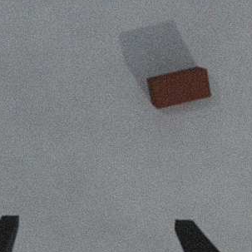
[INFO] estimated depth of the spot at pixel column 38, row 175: 27.7 centimetres
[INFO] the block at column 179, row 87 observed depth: 25.3 centimetres
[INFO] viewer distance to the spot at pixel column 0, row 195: 27.7 centimetres
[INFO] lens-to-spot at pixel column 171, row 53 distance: 26.7 centimetres
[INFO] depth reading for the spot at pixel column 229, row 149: 29.4 centimetres
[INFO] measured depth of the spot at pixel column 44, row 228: 29.0 centimetres
